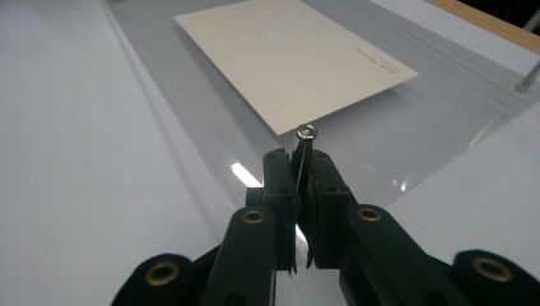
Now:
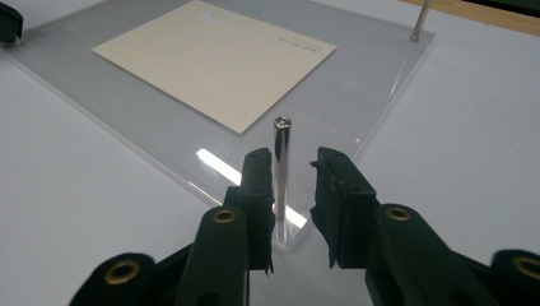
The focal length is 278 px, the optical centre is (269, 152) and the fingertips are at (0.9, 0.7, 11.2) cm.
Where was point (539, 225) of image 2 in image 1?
out of view
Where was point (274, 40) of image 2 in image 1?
[351, 50]
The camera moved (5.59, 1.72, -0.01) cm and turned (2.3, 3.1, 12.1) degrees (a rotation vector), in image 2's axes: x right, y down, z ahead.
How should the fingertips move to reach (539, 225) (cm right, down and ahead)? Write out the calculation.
Same point in image 1: out of view, so can't triangulate
Depth by eye ≈ 14.1 cm
Right of the camera = (x - centre x) · depth / focal length = (539 - 269) · 14.1 / 278 = 13.7 cm
Down from the camera = (y - centre y) · depth / focal length = (225 - 152) · 14.1 / 278 = 3.7 cm
From the fingertips = (right, down, depth) - fingertips = (13.7, 3.7, 14.1) - (0.9, 0.7, 11.2) = (12.8, 3.0, 2.9) cm
Would closing now pinch that exact spot? no
